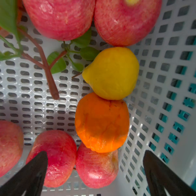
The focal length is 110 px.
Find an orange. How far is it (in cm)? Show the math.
Position in the image: (101, 122)
Endpoints: (75, 117), (128, 130)
Size in the image = sqrt((128 - 75)^2 + (130 - 117)^2) = 55 px
True size ≈ 5.8 cm
Depth = focal length * true size / size in the image = 110 * 5.8 / 55 = 11.6 cm
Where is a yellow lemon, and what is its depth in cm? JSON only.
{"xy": [111, 72], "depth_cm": 10.2}
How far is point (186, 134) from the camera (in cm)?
8.5
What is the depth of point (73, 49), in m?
0.125
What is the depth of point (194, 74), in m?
0.082
